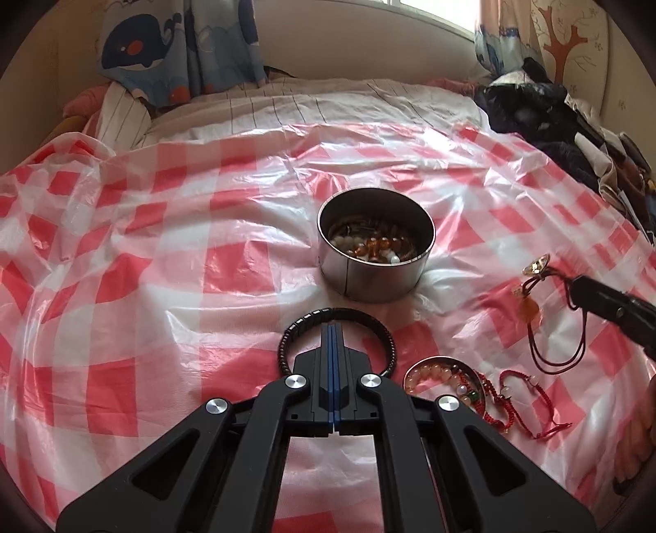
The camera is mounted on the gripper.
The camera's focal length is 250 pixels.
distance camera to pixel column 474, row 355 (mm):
160
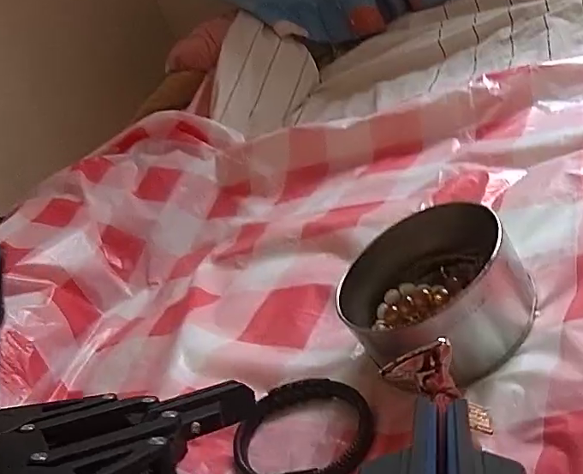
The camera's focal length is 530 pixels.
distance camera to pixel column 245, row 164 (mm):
653
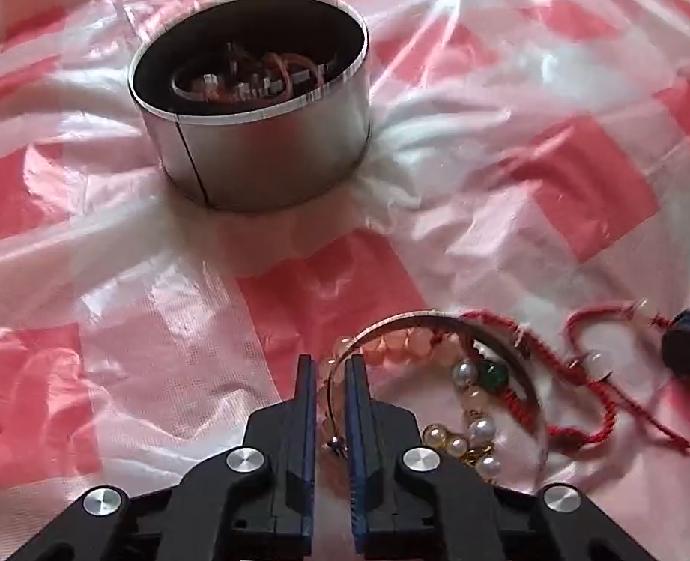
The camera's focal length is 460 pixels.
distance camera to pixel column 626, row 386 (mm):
127
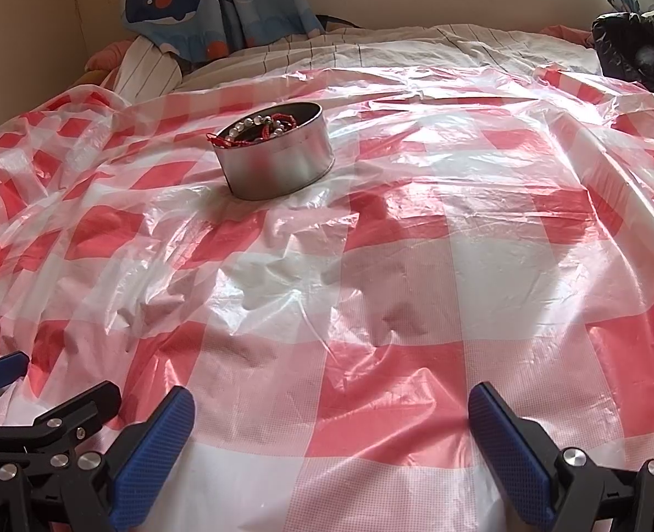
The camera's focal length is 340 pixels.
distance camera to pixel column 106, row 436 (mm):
112
